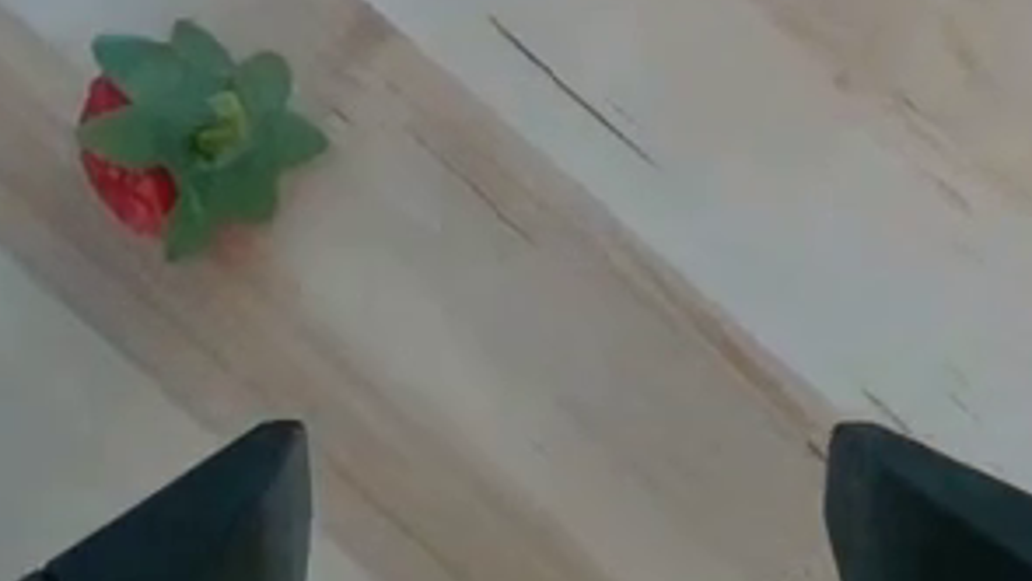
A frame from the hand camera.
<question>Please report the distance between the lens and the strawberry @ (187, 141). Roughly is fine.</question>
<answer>17 centimeters</answer>
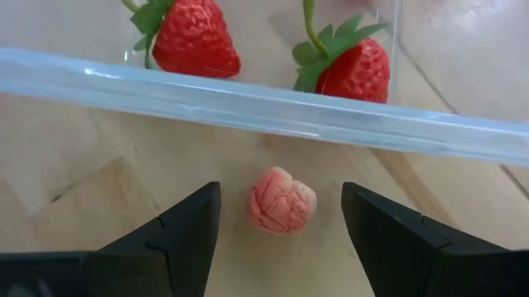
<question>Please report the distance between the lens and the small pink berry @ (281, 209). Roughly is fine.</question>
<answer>9 centimeters</answer>
